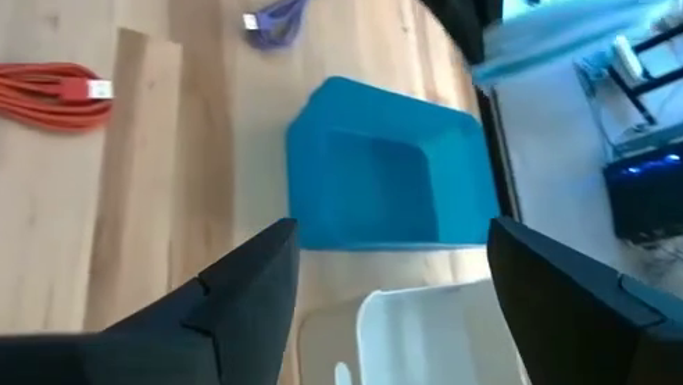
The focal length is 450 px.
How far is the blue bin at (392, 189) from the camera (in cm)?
39.5
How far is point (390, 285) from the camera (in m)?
0.39
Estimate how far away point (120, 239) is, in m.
0.27
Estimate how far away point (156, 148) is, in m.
0.30
